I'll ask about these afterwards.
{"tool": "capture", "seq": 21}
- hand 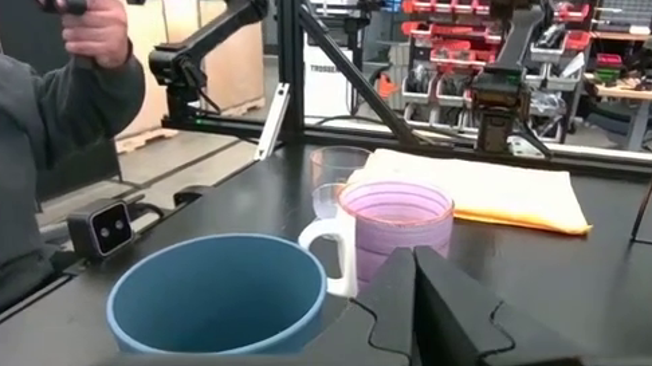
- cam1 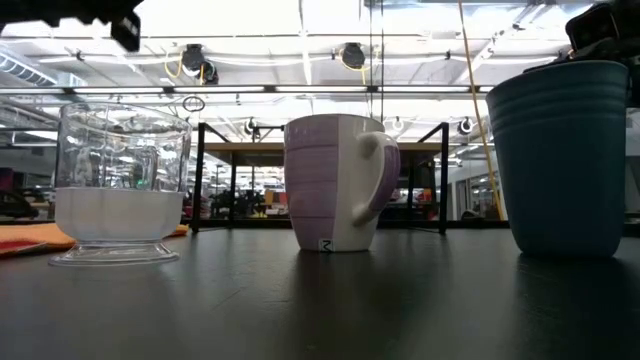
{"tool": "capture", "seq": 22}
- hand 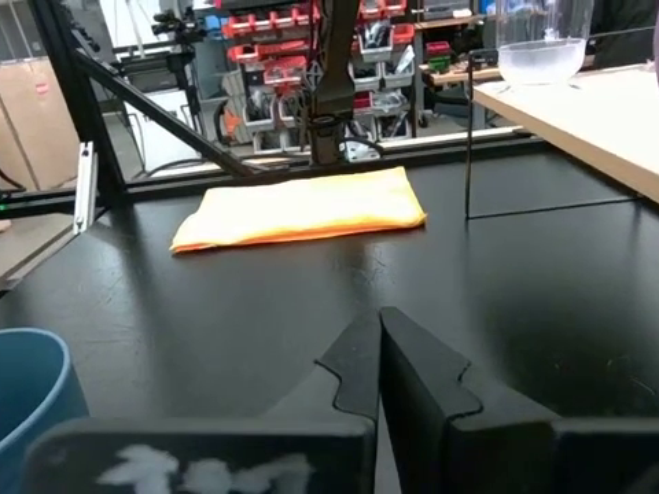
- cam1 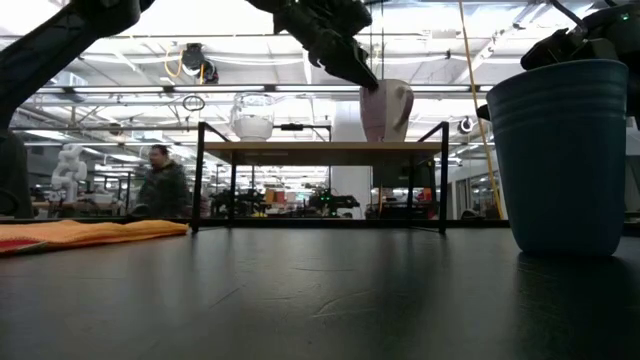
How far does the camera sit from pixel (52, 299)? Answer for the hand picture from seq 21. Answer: approximately 14.6in
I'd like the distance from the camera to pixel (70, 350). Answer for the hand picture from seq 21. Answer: approximately 12.5in
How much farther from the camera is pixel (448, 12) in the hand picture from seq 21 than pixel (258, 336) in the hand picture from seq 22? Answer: 71.5in
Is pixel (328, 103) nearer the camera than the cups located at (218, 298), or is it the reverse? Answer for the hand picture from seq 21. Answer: the cups located at (218, 298)
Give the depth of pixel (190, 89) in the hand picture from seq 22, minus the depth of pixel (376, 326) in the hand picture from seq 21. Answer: 126.2in
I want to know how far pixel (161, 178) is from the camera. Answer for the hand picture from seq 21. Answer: approximately 109.6in
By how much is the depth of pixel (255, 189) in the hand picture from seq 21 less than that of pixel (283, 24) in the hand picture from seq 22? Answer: 57.8in
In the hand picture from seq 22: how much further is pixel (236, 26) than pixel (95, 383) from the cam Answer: approximately 68.8in
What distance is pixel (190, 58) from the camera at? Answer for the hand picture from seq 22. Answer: approximately 122.6in
